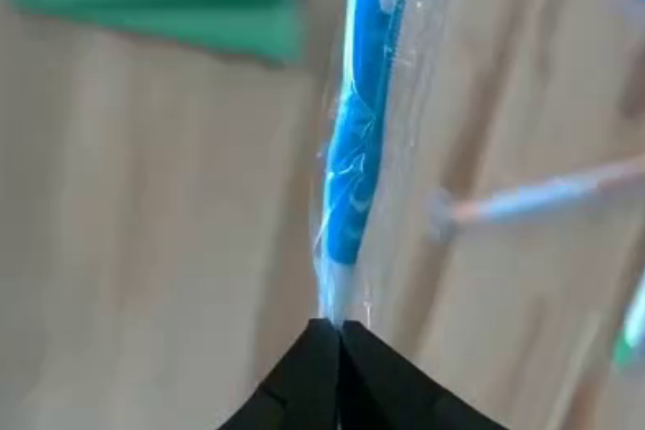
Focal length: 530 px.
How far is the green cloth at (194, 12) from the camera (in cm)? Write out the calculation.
Physical span ≈ 11.4 cm
Endpoints: (35, 12), (297, 12)
Span in pixels = 297 - 35 = 262 px
Distance from the camera = focal length · physical span / span in pixels = 530 · 11.4 / 262 = 23.1 cm
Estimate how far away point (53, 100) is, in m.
0.239
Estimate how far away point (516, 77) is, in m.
0.242
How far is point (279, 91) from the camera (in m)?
0.241
